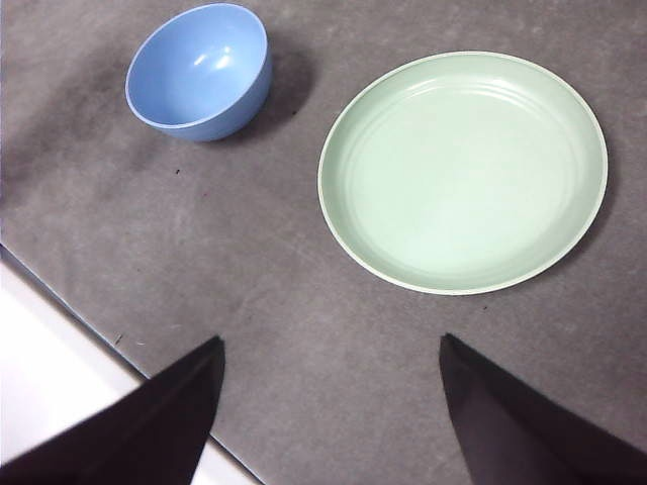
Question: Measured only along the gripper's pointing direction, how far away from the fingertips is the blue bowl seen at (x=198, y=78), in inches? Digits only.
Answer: 15.0

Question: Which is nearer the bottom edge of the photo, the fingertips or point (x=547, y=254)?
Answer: the fingertips

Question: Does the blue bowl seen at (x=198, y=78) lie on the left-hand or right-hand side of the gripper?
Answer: left

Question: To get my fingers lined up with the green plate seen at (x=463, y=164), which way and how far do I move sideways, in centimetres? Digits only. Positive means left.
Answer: -10.1

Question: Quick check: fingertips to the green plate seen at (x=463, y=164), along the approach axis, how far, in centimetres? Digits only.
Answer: 24.4

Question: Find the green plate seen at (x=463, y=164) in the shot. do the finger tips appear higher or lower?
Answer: lower

